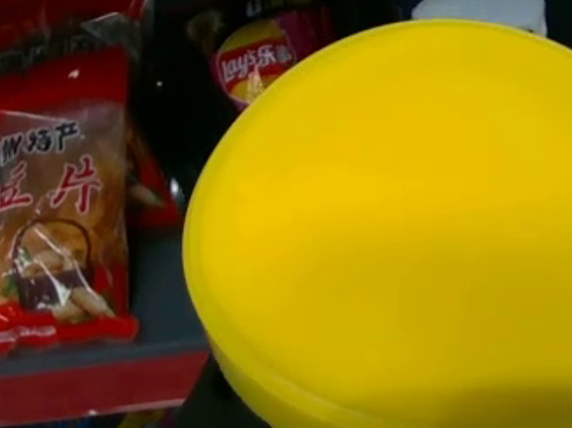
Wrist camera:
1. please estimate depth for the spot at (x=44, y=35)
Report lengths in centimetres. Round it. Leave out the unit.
58
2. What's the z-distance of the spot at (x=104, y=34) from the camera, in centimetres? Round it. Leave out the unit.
56
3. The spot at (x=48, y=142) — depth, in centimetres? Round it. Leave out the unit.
51
